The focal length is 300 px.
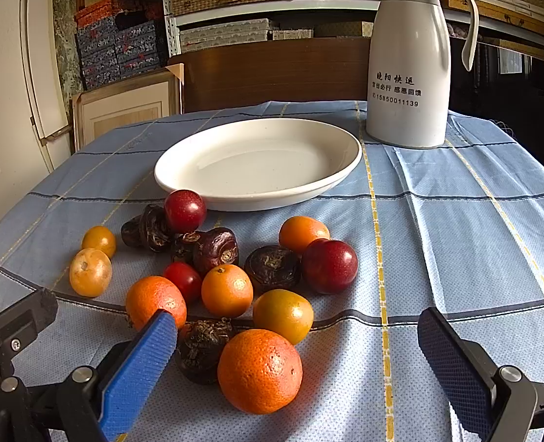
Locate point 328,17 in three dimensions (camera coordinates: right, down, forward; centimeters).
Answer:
(21.8, -86.4, 104.9)

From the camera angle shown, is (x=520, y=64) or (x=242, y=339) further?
(x=520, y=64)

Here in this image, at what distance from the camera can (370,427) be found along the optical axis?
0.12m

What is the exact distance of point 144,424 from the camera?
0.432ft

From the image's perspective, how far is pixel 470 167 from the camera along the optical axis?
0.34 m

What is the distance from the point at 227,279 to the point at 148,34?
143.8cm

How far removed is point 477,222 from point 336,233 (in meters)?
0.14

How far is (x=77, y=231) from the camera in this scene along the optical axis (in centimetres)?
30.7

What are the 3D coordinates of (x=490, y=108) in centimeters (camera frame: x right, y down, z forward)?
(88.2, -47.1, 93.2)

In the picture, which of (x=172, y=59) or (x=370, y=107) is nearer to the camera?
(x=370, y=107)

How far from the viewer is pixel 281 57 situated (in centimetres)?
106.6

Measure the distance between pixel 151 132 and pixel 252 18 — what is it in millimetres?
836

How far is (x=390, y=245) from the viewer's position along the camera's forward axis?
236mm

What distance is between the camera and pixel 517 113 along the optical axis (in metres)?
0.89

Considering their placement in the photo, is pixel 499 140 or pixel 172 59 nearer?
pixel 499 140

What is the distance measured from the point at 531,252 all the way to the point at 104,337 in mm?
366

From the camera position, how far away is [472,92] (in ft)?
3.04

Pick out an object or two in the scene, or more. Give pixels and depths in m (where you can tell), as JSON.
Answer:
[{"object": "white plate", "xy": [330, 174]}, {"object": "big orange", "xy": [259, 370], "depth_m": 0.131}, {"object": "small red tomato-like fruit", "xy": [182, 280], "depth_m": 0.203}, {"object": "white jug", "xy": [409, 64], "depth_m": 0.338}]
